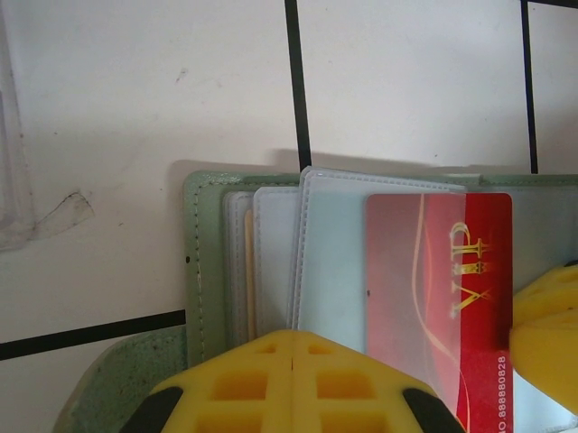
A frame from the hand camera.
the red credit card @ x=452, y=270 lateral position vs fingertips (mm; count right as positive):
48
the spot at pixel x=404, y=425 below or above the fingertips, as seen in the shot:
below
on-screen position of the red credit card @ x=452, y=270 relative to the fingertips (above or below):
above
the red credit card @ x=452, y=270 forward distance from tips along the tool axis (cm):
2
